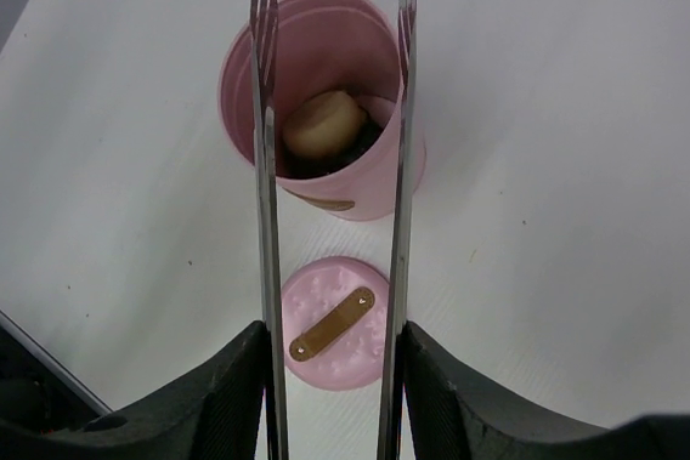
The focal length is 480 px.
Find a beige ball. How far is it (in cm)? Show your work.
Pixel: (322, 128)
Endpoints: (295, 155), (352, 99)
Span in the image = sqrt((352 - 295)^2 + (155 - 99)^2) = 80 px
Real span ≈ 5.6 cm
Depth = focal length * real span / span in the image = 480 * 5.6 / 80 = 33.6 cm
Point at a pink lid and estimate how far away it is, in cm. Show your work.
Pixel: (346, 362)
Endpoints: (335, 257), (335, 390)
Span in the image = 390 - 257 = 133 px
Real span ≈ 10.4 cm
Depth = focal length * real span / span in the image = 480 * 10.4 / 133 = 37.5 cm
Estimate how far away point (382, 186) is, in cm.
30.0
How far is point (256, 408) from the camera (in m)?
0.127
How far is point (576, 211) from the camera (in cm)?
35.5
